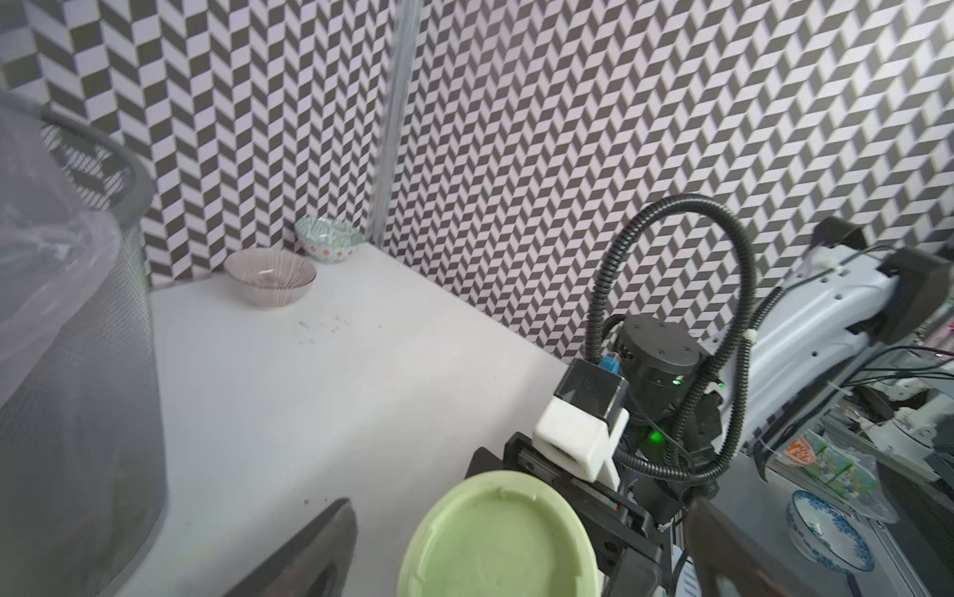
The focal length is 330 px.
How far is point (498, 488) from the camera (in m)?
0.137
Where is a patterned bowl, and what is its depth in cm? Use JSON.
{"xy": [273, 276], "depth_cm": 55.0}
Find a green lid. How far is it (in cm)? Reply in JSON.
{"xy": [501, 542], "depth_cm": 13.6}
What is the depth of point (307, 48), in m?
0.511
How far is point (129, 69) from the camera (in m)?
0.363
